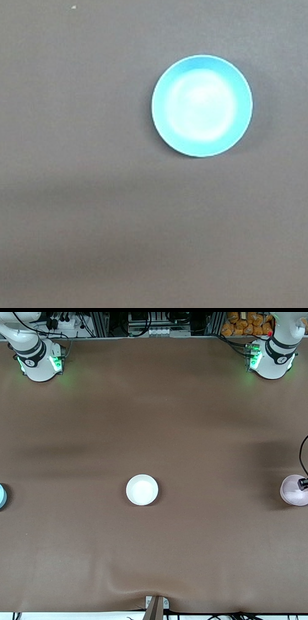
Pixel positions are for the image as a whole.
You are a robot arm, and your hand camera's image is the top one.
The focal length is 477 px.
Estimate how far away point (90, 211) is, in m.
0.641
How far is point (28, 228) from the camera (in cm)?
65.0
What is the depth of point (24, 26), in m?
0.595
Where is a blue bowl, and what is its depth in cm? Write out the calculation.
Location: (201, 106)
Opposite edges: (201, 55), (201, 157)
Apparent size = 157 - 55 = 102 px
Physical size ~ 12.5 cm
Depth = focal length * physical size / apparent size = 477 * 12.5 / 102 = 58.5 cm
